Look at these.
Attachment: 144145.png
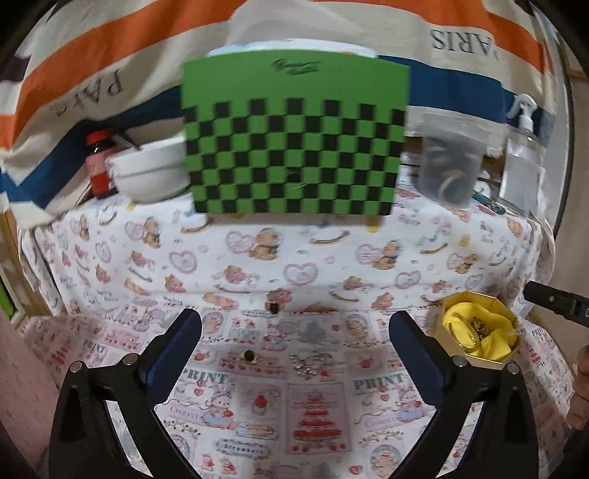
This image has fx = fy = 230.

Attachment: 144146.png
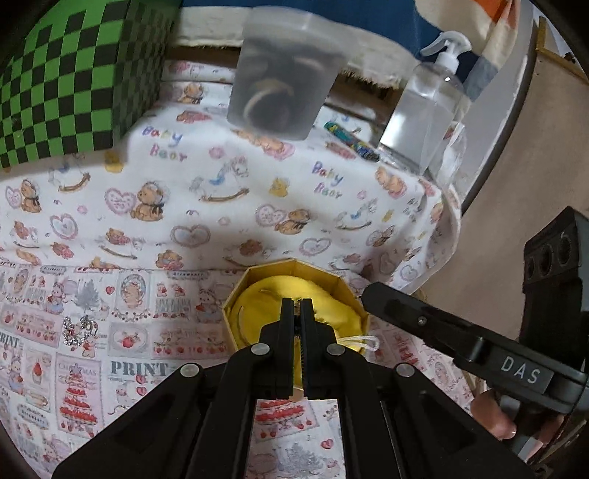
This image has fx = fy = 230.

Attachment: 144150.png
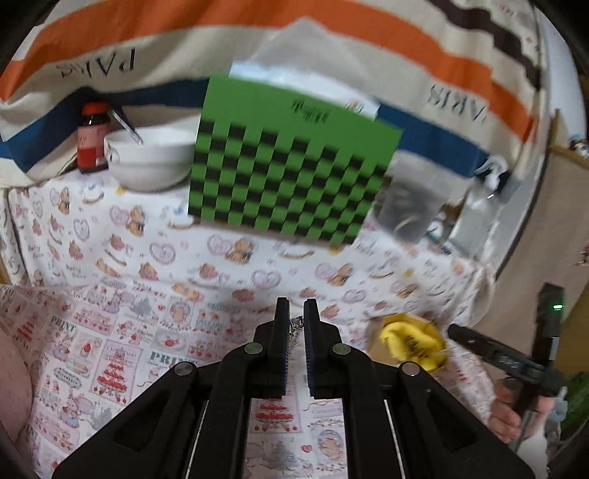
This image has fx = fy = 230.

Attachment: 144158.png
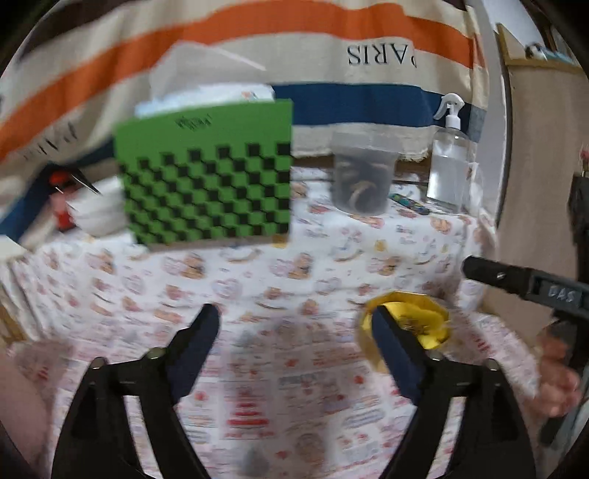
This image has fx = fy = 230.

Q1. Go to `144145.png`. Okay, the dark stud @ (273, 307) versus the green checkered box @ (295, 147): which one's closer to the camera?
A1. the green checkered box

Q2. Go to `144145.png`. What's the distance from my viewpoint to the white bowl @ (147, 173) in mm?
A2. about 173 millimetres

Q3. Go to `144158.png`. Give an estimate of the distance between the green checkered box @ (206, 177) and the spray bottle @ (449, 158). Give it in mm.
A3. about 368 millimetres

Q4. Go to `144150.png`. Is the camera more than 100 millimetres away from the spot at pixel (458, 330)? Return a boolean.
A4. true

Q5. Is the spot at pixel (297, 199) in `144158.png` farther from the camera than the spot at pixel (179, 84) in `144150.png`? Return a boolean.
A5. true

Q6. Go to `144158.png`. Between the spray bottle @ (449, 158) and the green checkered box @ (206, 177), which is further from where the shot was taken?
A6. the spray bottle

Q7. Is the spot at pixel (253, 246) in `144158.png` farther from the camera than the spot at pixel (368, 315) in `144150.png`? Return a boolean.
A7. false

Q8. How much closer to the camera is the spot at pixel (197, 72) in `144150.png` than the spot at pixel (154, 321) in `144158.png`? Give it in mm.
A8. 78 millimetres

